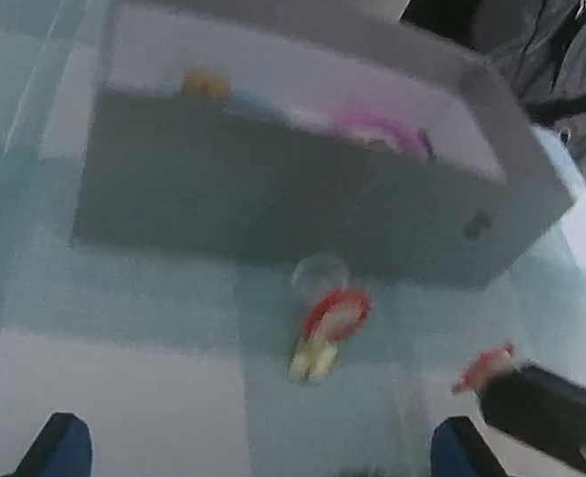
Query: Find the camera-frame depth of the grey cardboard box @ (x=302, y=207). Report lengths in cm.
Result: roughly 17.2 cm
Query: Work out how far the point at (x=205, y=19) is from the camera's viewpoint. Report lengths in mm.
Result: roughly 212 mm
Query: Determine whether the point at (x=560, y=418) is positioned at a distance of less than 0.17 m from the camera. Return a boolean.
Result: true
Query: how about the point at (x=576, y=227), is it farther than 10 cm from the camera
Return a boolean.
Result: true
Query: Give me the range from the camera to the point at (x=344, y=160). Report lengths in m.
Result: roughly 0.157 m
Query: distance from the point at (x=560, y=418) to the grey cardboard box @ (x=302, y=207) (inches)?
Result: roughly 3.9 in
